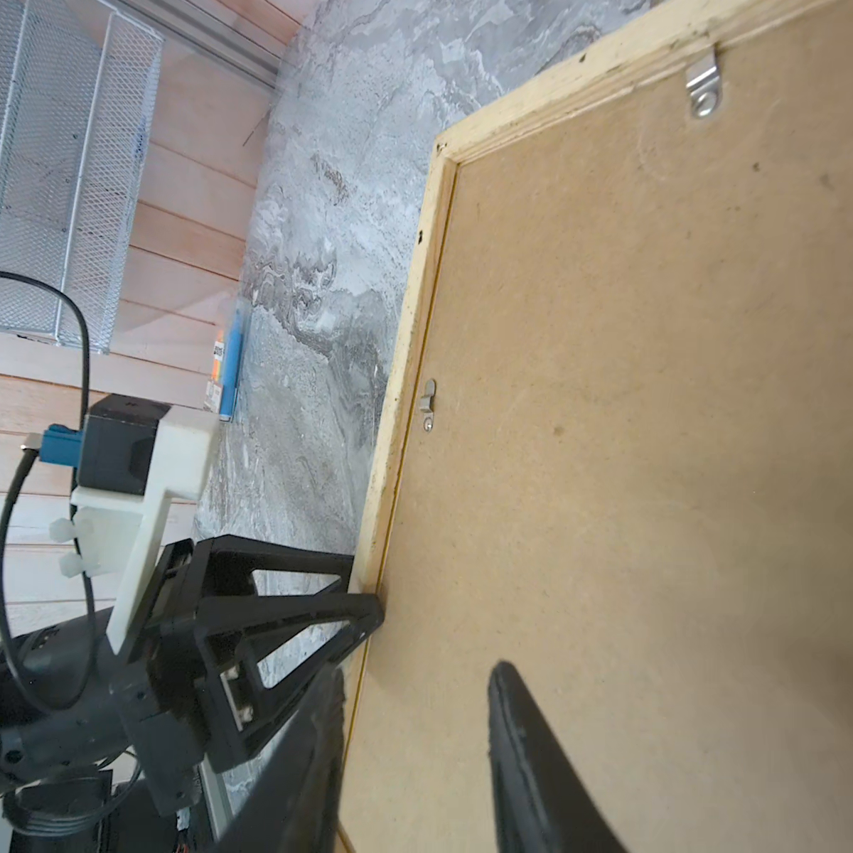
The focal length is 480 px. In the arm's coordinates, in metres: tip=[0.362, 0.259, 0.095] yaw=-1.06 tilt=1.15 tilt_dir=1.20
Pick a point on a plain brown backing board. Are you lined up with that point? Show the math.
Plain brown backing board: pixel (767, 472)
Going straight down, the gripper lands at: (624, 656)
Error right in the image ≈ 0.044 m
Error up in the image ≈ 0.042 m
Image right, in the arm's axes = (cos(yaw), sin(yaw)) = (cos(-1.06), sin(-1.06)) = (0.489, -0.872)
Image up, in the arm's axes = (-sin(yaw), cos(yaw)) = (0.872, 0.489)
Move = error right × image right + error up × image up = 0.044 × (0.489, -0.872) + 0.042 × (0.872, 0.489) = (0.058, -0.018) m
Target = tip + move = (0.362, 0.259) + (0.058, -0.018) = (0.420, 0.241) m
Distance to move = √(0.058² + (-0.018)²) = 0.061 m
Lined up (within 0.02 m)? 0.061 ≥ 0.02, so no
